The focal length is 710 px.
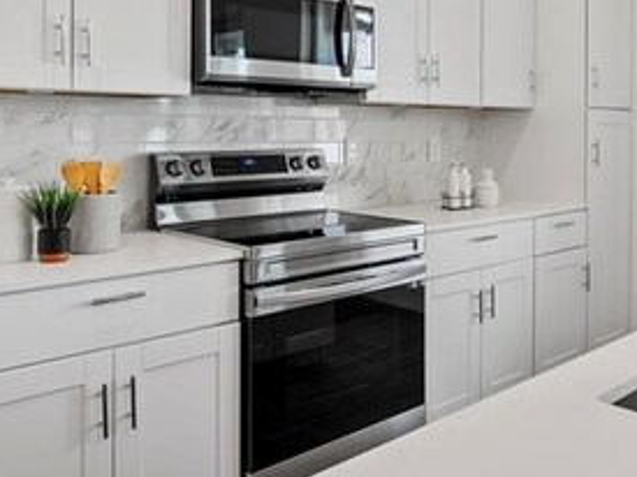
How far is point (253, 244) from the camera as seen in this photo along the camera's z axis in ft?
7.17

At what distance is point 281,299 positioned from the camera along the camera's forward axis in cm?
221

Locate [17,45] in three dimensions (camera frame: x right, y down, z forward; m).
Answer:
(-0.83, -0.54, 1.99)

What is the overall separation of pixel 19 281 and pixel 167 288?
14.9 inches

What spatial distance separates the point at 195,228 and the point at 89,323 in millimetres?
789

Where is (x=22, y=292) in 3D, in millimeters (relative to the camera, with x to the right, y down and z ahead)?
(-685, 114, 1770)

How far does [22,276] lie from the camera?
1.81m

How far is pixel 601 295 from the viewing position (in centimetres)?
355

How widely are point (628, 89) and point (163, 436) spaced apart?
285 centimetres

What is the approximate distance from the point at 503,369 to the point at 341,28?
1.62 m

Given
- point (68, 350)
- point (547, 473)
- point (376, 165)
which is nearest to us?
point (547, 473)

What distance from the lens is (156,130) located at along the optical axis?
8.51 feet

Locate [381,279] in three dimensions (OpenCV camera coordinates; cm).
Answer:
(23, 13, 250)

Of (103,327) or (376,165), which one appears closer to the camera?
(103,327)

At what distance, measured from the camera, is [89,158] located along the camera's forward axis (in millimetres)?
2441

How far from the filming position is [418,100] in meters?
3.05

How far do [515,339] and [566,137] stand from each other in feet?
3.41

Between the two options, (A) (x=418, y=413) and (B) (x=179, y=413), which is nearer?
(B) (x=179, y=413)

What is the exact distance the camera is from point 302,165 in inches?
117

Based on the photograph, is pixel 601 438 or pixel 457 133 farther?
pixel 457 133

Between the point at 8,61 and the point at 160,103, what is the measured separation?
0.67 meters

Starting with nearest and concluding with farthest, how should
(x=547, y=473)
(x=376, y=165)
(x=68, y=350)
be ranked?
1. (x=547, y=473)
2. (x=68, y=350)
3. (x=376, y=165)

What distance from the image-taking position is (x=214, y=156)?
2701mm
